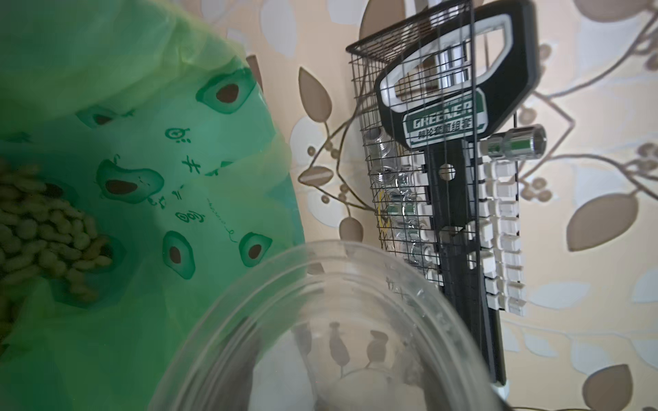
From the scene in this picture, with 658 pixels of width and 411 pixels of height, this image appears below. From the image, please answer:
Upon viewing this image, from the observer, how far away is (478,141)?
0.590 ft

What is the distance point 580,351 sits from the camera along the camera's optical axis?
366mm

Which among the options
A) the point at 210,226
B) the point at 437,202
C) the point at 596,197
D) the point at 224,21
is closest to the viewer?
the point at 437,202

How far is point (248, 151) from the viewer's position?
206mm

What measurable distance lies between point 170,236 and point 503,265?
351 mm

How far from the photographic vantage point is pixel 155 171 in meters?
0.24

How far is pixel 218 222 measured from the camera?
24.6 cm

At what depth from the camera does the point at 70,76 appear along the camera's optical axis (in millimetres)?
133

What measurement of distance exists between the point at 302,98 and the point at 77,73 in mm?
292

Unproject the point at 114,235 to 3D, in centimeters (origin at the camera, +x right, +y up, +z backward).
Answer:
(-26.4, -3.8, -27.6)

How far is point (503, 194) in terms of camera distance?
17.8cm

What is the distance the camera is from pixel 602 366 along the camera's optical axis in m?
0.36

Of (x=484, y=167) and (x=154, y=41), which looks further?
(x=484, y=167)

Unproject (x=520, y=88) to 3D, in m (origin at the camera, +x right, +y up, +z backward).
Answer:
(0.122, 0.069, -0.152)

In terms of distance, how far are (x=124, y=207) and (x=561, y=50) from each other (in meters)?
0.53

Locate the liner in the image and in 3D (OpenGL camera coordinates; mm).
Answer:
[213,221], at (-130, -20, -247)

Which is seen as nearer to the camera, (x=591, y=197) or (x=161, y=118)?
(x=161, y=118)

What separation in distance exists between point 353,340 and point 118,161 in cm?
28.2

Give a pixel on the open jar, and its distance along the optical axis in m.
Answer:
[338,320], 0.105 m
